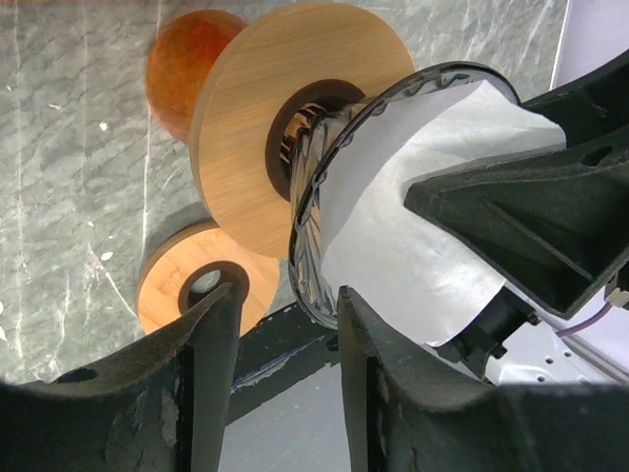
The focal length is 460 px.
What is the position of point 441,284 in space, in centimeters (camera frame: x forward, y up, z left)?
(17.1, -1.8, -4.8)

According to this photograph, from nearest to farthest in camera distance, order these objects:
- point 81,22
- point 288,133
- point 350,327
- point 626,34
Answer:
point 350,327, point 288,133, point 81,22, point 626,34

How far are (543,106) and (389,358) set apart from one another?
0.157 metres

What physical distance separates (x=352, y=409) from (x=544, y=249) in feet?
0.355

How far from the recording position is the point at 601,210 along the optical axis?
0.507 ft

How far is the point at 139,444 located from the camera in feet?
0.198

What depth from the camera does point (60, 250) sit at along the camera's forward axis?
307 mm

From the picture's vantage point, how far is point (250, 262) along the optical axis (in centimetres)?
37.3

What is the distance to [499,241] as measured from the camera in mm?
170

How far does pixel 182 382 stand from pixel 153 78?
0.251 m

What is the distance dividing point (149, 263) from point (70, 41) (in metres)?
0.153

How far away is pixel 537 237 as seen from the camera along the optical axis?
0.543ft

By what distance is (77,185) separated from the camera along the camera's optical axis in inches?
11.60

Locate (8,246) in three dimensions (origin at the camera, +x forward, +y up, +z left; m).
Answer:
(0.288, -0.006, 0.197)

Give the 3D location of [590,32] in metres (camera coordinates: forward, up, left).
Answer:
(0.513, 0.229, -0.310)

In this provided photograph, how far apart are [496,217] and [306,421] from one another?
0.479 meters

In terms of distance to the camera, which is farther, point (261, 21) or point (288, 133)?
point (288, 133)

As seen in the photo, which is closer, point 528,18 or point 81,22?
point 81,22

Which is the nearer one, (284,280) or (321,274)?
(321,274)

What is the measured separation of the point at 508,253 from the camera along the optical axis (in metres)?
0.171

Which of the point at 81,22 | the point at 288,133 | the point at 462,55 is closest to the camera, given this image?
the point at 288,133

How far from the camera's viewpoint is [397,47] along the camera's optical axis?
21.0 cm

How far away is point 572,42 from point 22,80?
54.8 cm
